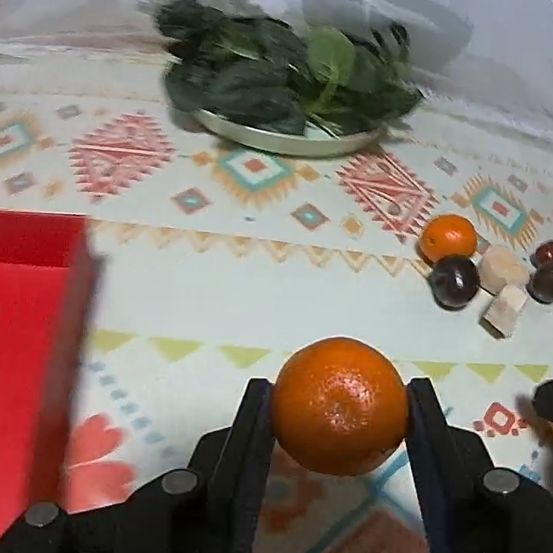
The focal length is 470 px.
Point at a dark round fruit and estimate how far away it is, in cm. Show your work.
Pixel: (456, 278)
Edge pixels: (446, 256), (463, 307)
Apparent size = √((463 − 446)² + (307 − 256)²) = 54 px
Physical size ≈ 2.8 cm
Depth = focal length × physical size / apparent size = 470 × 2.8 / 54 = 24.4 cm
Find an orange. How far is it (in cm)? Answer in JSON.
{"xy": [337, 394], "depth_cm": 10.3}
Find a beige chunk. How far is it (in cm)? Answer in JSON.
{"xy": [503, 267], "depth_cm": 26.1}
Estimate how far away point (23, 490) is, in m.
0.104
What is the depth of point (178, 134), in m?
0.302
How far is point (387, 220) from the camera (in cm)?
29.4
